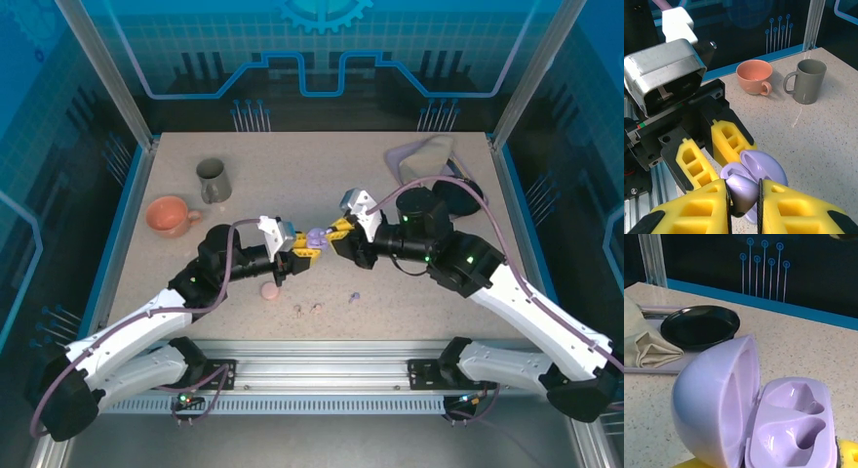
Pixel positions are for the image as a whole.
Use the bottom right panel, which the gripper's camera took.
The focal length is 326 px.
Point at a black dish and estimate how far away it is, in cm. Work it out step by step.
Pixel: (700, 326)
Opposite edges: (661, 328), (738, 328)
Size in pixels = 738 − 661 = 77 px
True size ≈ 14.5 cm
Depth = focal length × true size / size in pixels = 326 × 14.5 / 77 = 61.4 cm
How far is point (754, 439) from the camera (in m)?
0.071
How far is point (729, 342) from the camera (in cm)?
8.3
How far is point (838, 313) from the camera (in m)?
0.762
